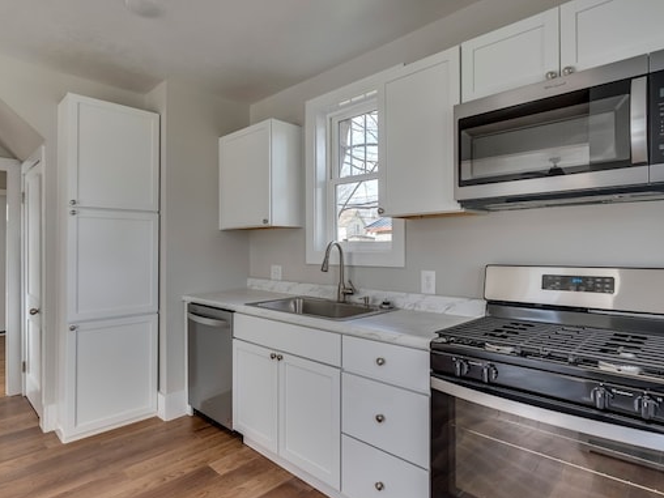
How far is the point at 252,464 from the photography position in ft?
7.56

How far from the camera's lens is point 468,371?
1.44 m

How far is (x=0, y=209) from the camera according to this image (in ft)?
17.7

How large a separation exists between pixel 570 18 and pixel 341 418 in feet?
6.05

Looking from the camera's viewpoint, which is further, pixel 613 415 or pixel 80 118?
pixel 80 118

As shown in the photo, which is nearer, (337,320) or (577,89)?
(577,89)

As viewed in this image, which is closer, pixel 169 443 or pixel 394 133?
pixel 394 133

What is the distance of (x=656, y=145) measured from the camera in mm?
1360

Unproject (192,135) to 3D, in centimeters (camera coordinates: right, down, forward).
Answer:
(-105, -85, 308)

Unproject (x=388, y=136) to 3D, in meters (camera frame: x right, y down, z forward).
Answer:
(0.28, -0.56, 2.09)

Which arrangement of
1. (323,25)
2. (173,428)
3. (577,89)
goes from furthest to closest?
(173,428)
(323,25)
(577,89)

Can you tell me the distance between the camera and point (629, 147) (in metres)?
1.40

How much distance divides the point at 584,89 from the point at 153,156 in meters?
2.58

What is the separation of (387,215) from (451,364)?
0.88m

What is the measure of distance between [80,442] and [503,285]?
2673 mm

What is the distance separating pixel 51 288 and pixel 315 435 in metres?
2.01

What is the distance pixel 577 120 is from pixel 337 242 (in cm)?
160

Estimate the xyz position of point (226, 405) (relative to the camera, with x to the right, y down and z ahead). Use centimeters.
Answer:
(-67, 100, 259)

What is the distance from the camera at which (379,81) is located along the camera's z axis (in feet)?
7.44

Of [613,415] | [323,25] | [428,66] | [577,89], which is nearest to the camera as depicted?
[613,415]

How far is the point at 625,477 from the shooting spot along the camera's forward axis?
116 cm

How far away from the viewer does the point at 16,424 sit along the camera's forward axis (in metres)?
2.73

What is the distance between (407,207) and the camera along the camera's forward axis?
6.67ft
